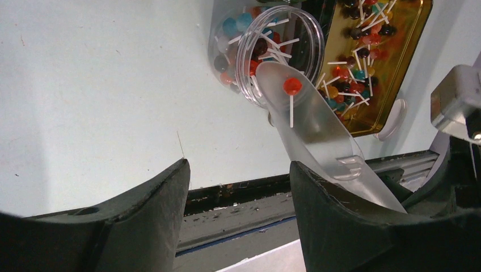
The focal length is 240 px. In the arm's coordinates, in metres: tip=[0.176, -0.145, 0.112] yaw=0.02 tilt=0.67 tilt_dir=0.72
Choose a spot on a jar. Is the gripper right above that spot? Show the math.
Jar: pixel (237, 34)
Where the gripper would land: (180, 110)
Error right in the picture: about 0.043 m
Error up in the picture: about 0.068 m
Picture right, in the arm's axes = (cos(yaw), sin(yaw)) = (cos(0.02), sin(0.02)) = (1.000, 0.020)
Picture up, in the arm's axes = (-sin(yaw), cos(yaw)) = (-0.020, 1.000)
Move = error right * picture right + error up * picture up = 0.043 * (1.000, 0.020) + 0.068 * (-0.020, 1.000) = (0.042, 0.069) m
New position = tip + move = (0.176, -0.145) + (0.042, 0.069) = (0.218, -0.076) m
Length of the move = sqrt(0.042^2 + 0.069^2) = 0.081 m
Lined up (within 0.02 m)? 0.081 >= 0.02, so no
